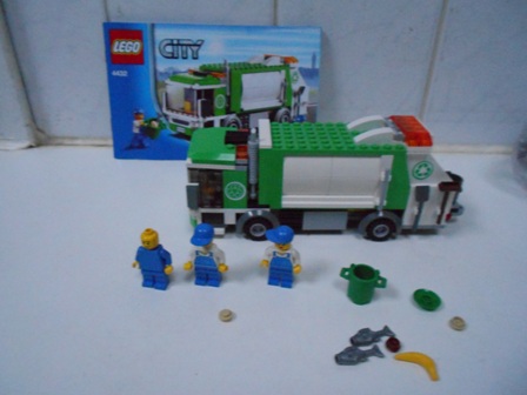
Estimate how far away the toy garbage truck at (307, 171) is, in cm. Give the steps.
Opposite edges: (185, 186), (463, 179)
Physical size: about 20.4 cm
Size in the image = sqrt((463 - 185)^2 + (186 - 179)^2) = 278 px
Focal length: about 400 px
Distance = focal length * physical size / size in the image = 400 * 20.4 / 278 = 29.4 cm
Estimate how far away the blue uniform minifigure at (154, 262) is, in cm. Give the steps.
Opposite edges: (152, 228), (152, 288)
Physical size: about 3.7 cm
Size in the image = 288 - 228 = 60 px
Distance = focal length * physical size / size in the image = 400 * 3.7 / 60 = 24.7 cm
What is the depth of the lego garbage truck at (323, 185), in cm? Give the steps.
Opposite edges: (188, 179), (463, 179)
Physical size: about 20.2 cm
Size in the image = 463 - 188 = 275 px
Distance = focal length * physical size / size in the image = 400 * 20.2 / 275 = 29.4 cm
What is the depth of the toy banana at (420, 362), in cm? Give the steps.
Opposite edges: (395, 353), (439, 379)
Physical size: about 2.6 cm
Size in the image = sqrt((439 - 395)^2 + (379 - 353)^2) = 51 px
Distance = focal length * physical size / size in the image = 400 * 2.6 / 51 = 20.4 cm
